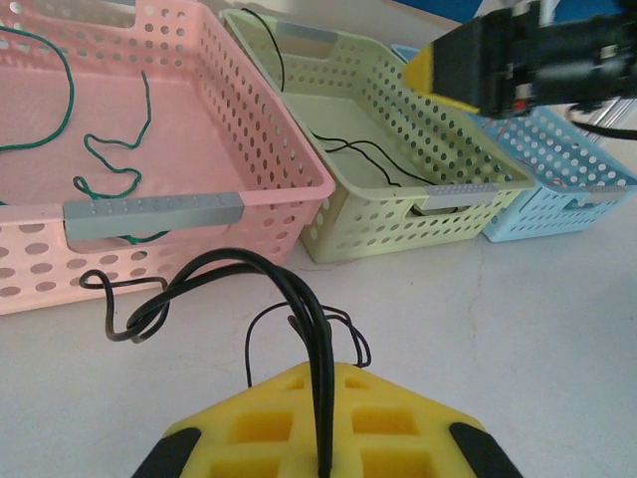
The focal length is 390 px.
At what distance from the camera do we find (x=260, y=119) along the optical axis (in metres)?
0.310

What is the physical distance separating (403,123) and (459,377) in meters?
0.306

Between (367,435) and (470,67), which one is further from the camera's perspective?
(470,67)

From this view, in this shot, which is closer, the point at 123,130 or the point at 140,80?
the point at 123,130

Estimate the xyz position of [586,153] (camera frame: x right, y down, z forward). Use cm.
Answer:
(34.0, -10.7, 49.2)

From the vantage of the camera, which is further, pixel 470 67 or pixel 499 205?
pixel 499 205

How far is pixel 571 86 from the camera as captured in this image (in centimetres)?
26.0

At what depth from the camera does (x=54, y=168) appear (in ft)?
0.923

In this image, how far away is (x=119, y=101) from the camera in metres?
0.364

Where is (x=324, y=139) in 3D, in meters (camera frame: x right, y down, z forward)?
(0.006, -0.109, 0.433)

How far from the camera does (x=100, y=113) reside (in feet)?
1.120

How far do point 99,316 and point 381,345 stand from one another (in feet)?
0.586

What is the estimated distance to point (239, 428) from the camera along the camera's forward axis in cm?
7.0

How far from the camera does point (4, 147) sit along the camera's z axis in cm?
27.6

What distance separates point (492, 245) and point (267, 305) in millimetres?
259

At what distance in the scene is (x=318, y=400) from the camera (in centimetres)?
6.7

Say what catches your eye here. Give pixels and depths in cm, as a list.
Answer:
- white table (518, 329): 32.8 cm
- pink basket (149, 214): 17.7 cm

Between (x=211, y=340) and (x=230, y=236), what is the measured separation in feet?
0.208
